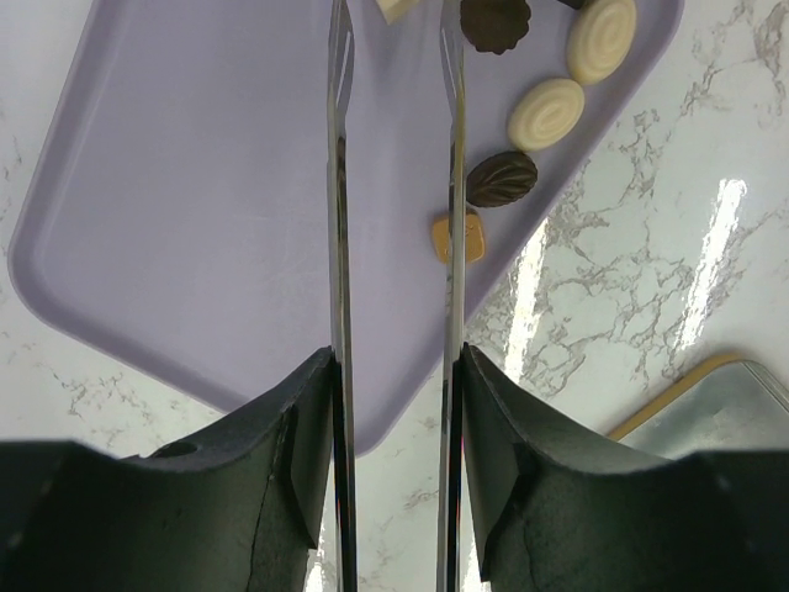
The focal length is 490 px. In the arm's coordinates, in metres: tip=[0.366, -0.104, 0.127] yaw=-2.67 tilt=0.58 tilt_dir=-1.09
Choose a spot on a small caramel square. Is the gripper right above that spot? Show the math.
Small caramel square: pixel (474, 239)
Where the gripper would land: (399, 270)
Offset right in the image ≈ 0.038 m
Offset up in the image ≈ 0.018 m
Image right, in the arm's axes = (cos(yaw), sin(yaw)) = (cos(-2.67), sin(-2.67)) = (-0.891, -0.454)
Image up, in the arm's axes = (-sin(yaw), cos(yaw)) = (0.454, -0.891)
Move = offset right · image right + offset up · image up = 0.038 · (-0.891, -0.454) + 0.018 · (0.454, -0.891) = (-0.026, -0.033) m
New position = tip + move = (0.366, -0.104) + (-0.026, -0.033) = (0.340, -0.137) m
Distance to move = √((-0.026)² + (-0.033)²) = 0.042 m
Lined up (within 0.02 m)? 0.042 ≥ 0.02, so no
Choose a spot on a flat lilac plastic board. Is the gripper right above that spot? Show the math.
Flat lilac plastic board: pixel (186, 185)
Where the gripper would land: (399, 270)
Offset right in the image ≈ -0.107 m
Offset up in the image ≈ 0.046 m
Image right, in the arm's axes = (cos(yaw), sin(yaw)) = (cos(-2.67), sin(-2.67)) = (-0.891, -0.454)
Image up, in the arm's axes = (-sin(yaw), cos(yaw)) = (0.454, -0.891)
Move = offset right · image right + offset up · image up = -0.107 · (-0.891, -0.454) + 0.046 · (0.454, -0.891) = (0.116, 0.008) m
New position = tip + move = (0.366, -0.104) + (0.116, 0.008) = (0.482, -0.096) m
Distance to move = √(0.116² + 0.008²) = 0.116 m
Lined up (within 0.02 m)? 0.116 ≥ 0.02, so no
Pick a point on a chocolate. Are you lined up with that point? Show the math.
Chocolate: pixel (502, 179)
Where the gripper would land: (399, 270)
Offset right in the image ≈ 0.049 m
Offset up in the image ≈ 0.048 m
Image right, in the arm's axes = (cos(yaw), sin(yaw)) = (cos(-2.67), sin(-2.67)) = (-0.891, -0.454)
Image up, in the arm's axes = (-sin(yaw), cos(yaw)) = (0.454, -0.891)
Move = offset right · image right + offset up · image up = 0.049 · (-0.891, -0.454) + 0.048 · (0.454, -0.891) = (-0.022, -0.065) m
New position = tip + move = (0.366, -0.104) + (-0.022, -0.065) = (0.344, -0.169) m
Distance to move = √((-0.022)² + (-0.065)²) = 0.069 m
Lined up (within 0.02 m)? 0.069 ≥ 0.02, so no
